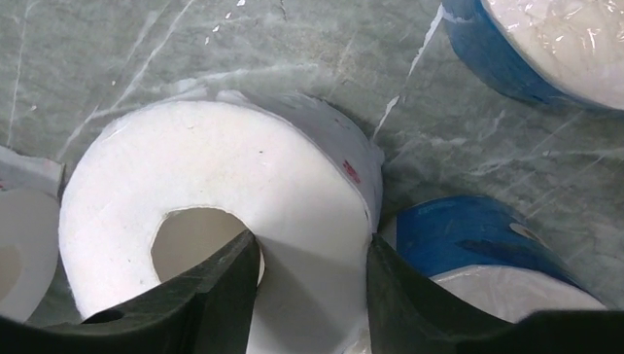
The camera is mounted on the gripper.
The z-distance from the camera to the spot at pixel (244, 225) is 5.7 inches.
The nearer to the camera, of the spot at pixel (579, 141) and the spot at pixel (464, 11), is the spot at pixel (464, 11).
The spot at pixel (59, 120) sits 10.9 inches from the camera.
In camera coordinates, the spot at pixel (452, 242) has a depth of 6.6 inches.
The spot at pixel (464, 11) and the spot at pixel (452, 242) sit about 3.6 inches from each other.
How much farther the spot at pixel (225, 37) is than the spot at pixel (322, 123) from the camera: 3.1 inches.
